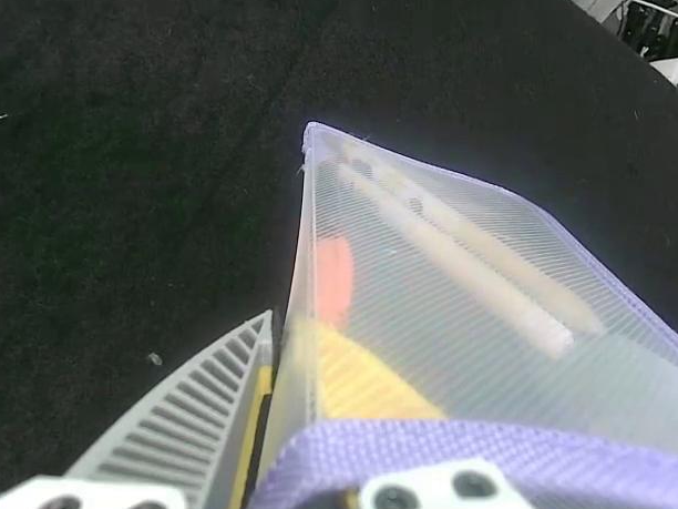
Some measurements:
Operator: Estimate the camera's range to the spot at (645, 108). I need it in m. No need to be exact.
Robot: Roughly 0.31 m from the viewpoint.
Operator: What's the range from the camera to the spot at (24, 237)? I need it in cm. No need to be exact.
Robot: Its depth is about 21 cm.
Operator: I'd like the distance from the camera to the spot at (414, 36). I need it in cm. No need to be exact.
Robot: Roughly 28 cm from the viewpoint.
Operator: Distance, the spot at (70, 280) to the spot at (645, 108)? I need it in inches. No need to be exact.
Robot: 13 in or so.
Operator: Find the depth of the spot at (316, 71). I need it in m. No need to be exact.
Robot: Roughly 0.26 m.
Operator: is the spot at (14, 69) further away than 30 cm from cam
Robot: No
